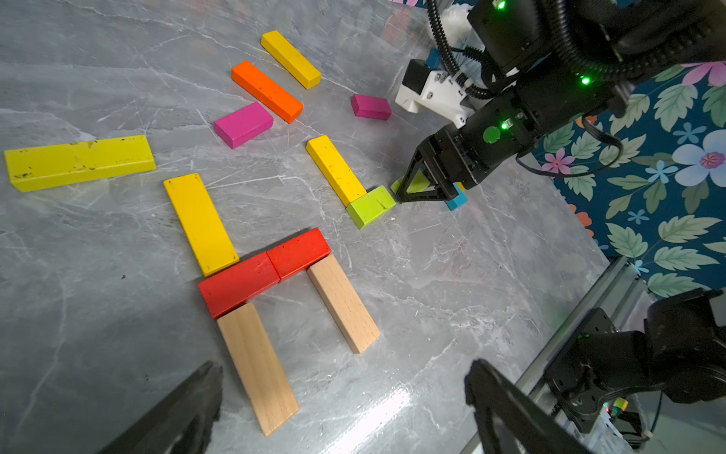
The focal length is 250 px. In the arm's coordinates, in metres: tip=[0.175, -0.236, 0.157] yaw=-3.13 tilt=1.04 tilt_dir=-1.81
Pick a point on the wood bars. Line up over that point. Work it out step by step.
Wood bars: at (258, 365)
Going straight down, the gripper lands at: (286, 378)
Gap right in the picture ≈ -0.023 m
Gap up in the picture ≈ 0.008 m
Picture right, in the arm's axes = (cos(yaw), sin(yaw)) = (cos(-3.13), sin(-3.13)) = (-1.000, -0.012)
Picture up, in the arm's axes = (-sin(yaw), cos(yaw)) = (0.012, -1.000)
Move = gap right × picture right + gap up × picture up = -0.023 × (-1.000, -0.012) + 0.008 × (0.012, -1.000) = (0.023, -0.008) m
Target = tip + move = (0.175, -0.236) + (0.023, -0.008) = (0.198, -0.244) m
Distance to move = √(0.023² + (-0.008)²) = 0.024 m
Lined up already (within 0.02 m)? 0.024 ≥ 0.02, so no
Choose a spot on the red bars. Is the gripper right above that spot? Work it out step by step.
Red bars: at (265, 271)
Going straight down, the gripper lands at: (286, 378)
Gap right in the picture ≈ -0.028 m
Gap up in the picture ≈ 0.079 m
Picture right, in the arm's axes = (cos(yaw), sin(yaw)) = (cos(-3.13), sin(-3.13)) = (-1.000, -0.012)
Picture up, in the arm's axes = (-sin(yaw), cos(yaw)) = (0.012, -1.000)
Move = gap right × picture right + gap up × picture up = -0.028 × (-1.000, -0.012) + 0.079 × (0.012, -1.000) = (0.029, -0.079) m
Target = tip + move = (0.175, -0.236) + (0.029, -0.079) = (0.204, -0.315) m
Distance to move = √(0.029² + (-0.079)²) = 0.084 m
Lined up (within 0.02 m)? 0.084 ≥ 0.02, so no
